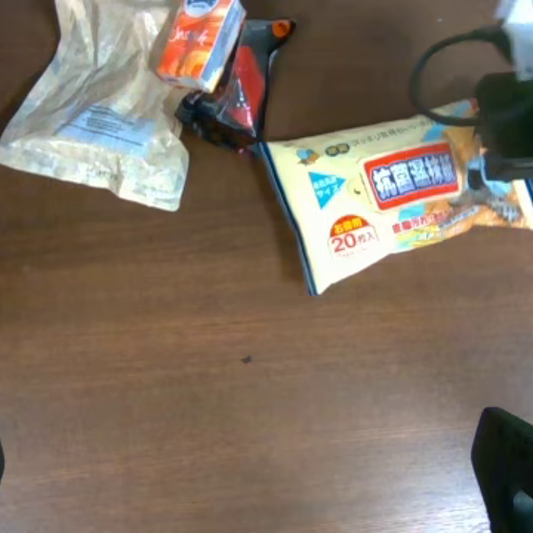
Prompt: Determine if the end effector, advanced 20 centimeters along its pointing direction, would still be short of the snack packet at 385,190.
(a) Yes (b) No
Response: a

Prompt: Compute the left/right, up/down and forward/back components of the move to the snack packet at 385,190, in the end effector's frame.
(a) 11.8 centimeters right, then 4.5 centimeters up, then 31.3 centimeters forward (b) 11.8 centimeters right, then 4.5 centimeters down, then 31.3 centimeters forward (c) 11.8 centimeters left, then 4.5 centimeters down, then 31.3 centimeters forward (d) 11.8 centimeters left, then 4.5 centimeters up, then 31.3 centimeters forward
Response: b

